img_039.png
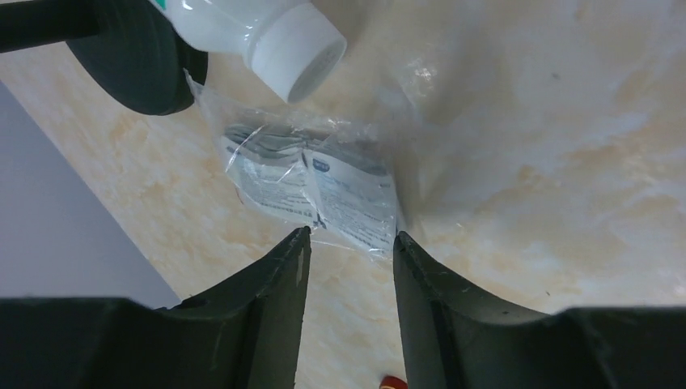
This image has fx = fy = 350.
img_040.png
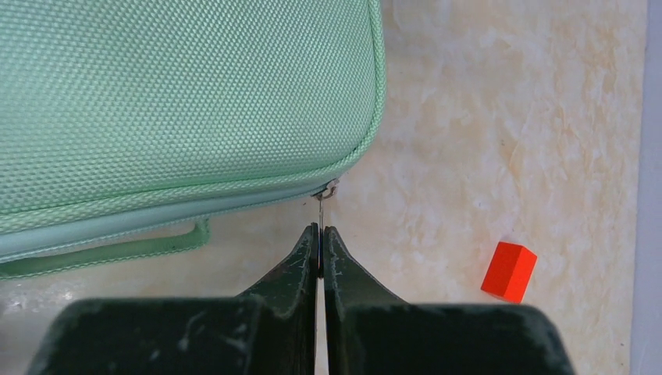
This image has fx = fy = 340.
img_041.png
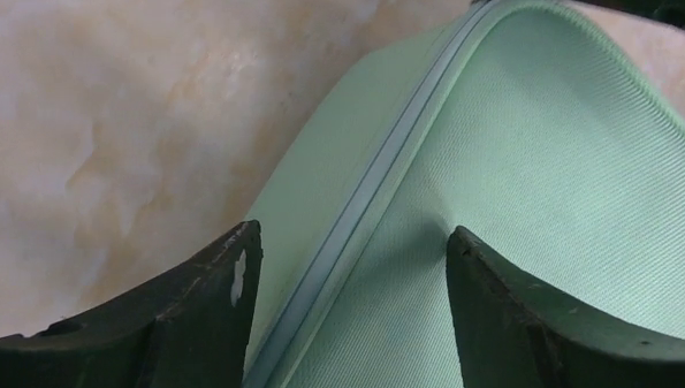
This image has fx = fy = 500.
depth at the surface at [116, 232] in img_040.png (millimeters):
102
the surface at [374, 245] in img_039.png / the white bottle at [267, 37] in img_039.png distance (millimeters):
98
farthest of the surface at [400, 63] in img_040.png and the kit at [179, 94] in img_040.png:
surface at [400, 63] in img_040.png
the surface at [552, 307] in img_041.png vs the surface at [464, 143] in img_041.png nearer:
surface at [552, 307] in img_041.png
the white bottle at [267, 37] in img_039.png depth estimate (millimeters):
102
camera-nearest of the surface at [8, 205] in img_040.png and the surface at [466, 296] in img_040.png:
surface at [8, 205] in img_040.png
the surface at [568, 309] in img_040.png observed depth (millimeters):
378
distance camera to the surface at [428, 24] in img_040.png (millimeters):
278
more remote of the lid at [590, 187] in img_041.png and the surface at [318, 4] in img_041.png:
surface at [318, 4] in img_041.png
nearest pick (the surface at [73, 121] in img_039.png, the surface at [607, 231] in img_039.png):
surface at [607, 231] in img_039.png
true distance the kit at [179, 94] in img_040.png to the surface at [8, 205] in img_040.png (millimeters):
53
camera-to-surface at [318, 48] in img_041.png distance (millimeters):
232
